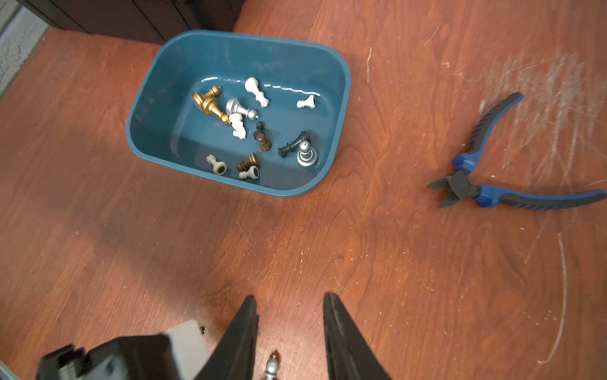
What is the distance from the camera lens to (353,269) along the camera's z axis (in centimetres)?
23.5

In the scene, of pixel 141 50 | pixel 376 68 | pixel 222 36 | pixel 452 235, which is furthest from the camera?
pixel 141 50

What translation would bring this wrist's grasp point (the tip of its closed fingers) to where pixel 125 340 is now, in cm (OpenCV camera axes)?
(-9.5, 3.0, 2.4)

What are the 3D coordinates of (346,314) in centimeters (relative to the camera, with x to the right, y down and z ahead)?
(1.9, 4.4, 7.9)

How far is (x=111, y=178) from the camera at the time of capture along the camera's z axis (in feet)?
1.042

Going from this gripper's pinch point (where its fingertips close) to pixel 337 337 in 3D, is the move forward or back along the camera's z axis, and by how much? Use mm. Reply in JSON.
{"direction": "back", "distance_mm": 21}

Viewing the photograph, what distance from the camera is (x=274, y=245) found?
0.834 ft

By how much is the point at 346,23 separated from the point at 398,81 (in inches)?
4.69

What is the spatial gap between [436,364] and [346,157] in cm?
21.6

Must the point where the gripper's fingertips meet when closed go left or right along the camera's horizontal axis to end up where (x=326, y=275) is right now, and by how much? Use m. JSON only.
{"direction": "right", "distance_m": 0.036}

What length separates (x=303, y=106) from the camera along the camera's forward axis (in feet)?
0.937

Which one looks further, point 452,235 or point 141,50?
point 141,50

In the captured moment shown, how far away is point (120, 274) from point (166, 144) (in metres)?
0.170

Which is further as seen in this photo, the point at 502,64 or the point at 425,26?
the point at 425,26

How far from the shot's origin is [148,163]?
1.025 ft

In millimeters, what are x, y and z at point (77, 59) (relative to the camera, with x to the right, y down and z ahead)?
(-406, -223, 397)

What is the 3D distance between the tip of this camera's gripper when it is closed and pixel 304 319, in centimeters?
15.8

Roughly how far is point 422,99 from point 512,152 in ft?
0.363

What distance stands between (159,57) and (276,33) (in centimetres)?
17.0

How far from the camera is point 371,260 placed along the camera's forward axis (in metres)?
0.234

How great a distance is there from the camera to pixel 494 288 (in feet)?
0.692

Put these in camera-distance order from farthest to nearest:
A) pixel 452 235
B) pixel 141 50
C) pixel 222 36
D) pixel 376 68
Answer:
pixel 141 50, pixel 376 68, pixel 222 36, pixel 452 235

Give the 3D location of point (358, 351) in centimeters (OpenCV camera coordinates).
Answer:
(1.9, 4.6, 6.4)

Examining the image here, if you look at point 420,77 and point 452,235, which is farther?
point 420,77

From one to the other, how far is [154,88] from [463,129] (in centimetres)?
38.6

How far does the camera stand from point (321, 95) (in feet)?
0.929

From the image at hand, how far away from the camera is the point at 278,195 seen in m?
0.196
